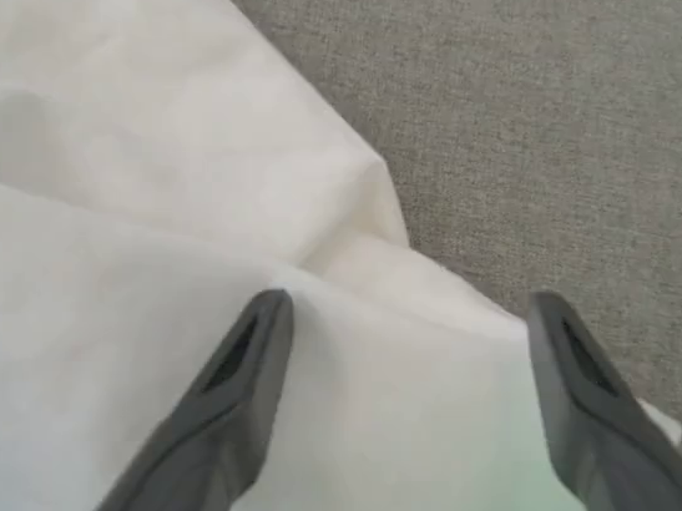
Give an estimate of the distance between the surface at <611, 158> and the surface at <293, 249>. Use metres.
Close to 0.119 metres.
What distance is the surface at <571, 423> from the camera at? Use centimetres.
Around 8.2 centimetres.
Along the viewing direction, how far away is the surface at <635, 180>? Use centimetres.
The surface at <635, 180> sits about 19.4 centimetres away.
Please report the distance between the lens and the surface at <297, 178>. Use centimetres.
14.5 centimetres.
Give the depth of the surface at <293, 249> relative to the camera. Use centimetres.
Around 13.6 centimetres.
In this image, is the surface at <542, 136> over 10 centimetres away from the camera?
yes
